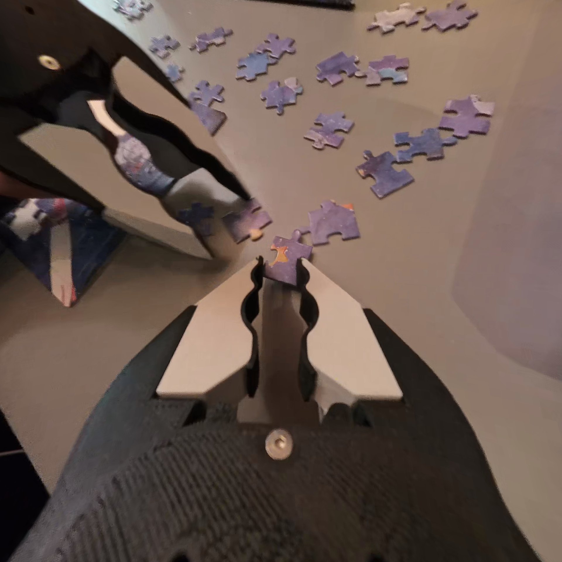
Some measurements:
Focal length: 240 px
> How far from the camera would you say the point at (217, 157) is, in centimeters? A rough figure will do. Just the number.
16
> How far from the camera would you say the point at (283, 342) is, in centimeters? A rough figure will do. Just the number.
15
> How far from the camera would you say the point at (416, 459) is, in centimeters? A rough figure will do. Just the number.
5
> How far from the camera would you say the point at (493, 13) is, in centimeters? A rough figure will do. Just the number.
19
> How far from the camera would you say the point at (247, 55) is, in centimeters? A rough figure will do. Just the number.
24
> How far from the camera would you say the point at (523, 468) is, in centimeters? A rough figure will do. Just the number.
11
